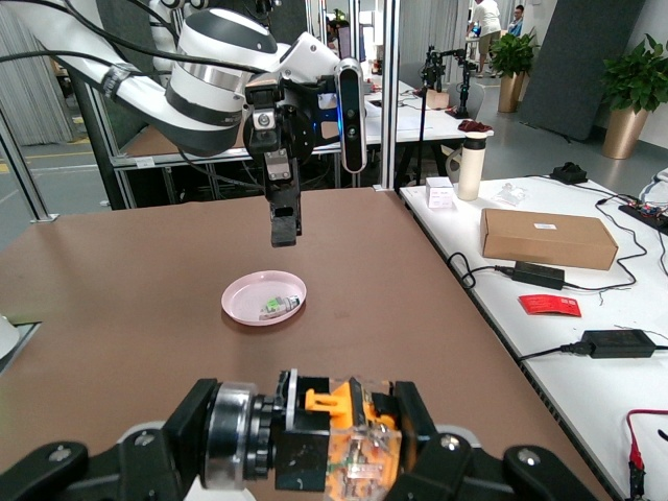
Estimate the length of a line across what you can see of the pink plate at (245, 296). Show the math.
True size ≈ 18.5 cm
Edge pixels: (221, 298), (306, 298)
Size in pixels = 306 − 221 = 85 px
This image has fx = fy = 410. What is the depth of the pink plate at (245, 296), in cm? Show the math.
Depth = focal length × true size / size in pixels = 410 × 18.5 / 85 = 89.2 cm
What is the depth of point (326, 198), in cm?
137.0
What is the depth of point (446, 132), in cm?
211.0
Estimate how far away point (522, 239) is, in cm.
98.8
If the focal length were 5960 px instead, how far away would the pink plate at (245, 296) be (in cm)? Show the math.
Depth = focal length × true size / size in pixels = 5960 × 18.5 / 85 = 1297.2 cm
